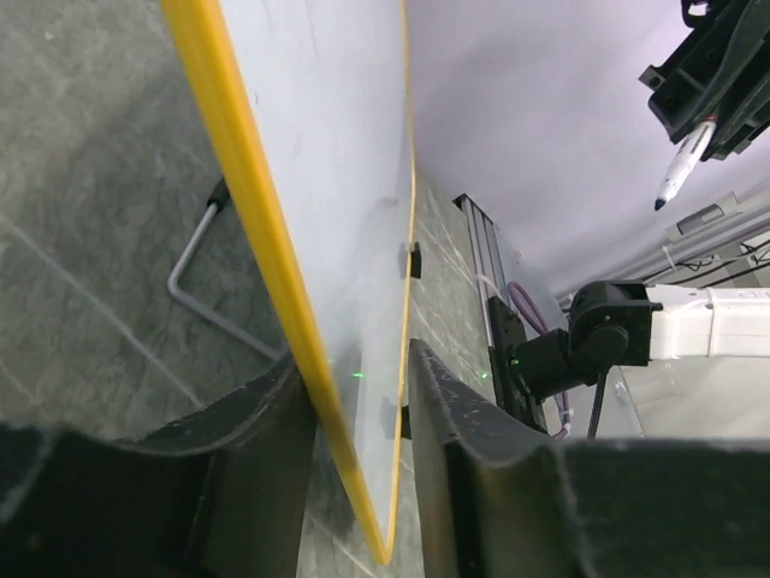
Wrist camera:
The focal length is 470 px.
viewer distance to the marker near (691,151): 22.1 cm
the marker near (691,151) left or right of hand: right
